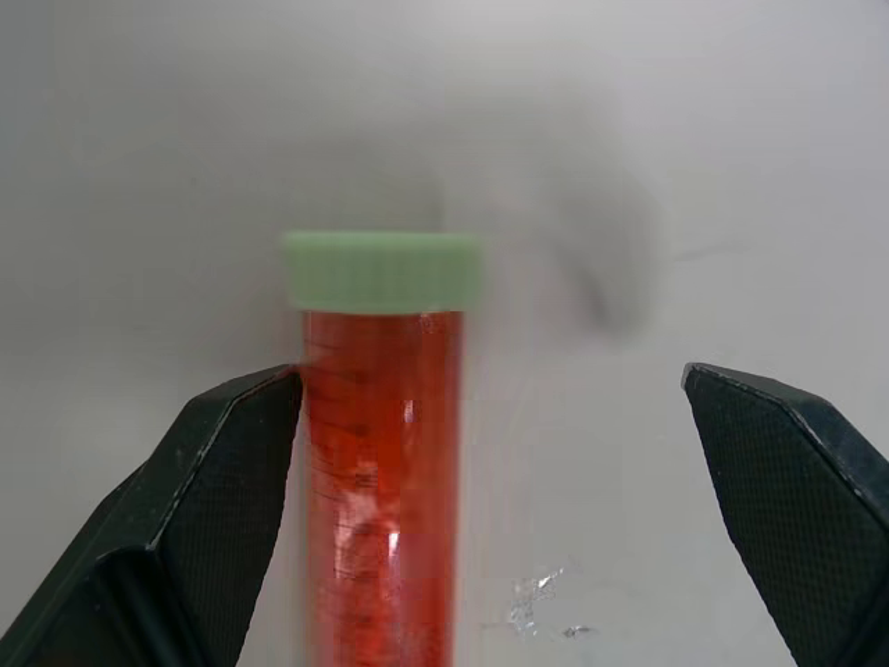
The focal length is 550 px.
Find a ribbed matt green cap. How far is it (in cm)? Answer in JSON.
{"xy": [343, 271], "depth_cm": 8.9}
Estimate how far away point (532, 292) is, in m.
0.11
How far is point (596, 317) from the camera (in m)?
0.12
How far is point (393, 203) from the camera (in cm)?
10.6
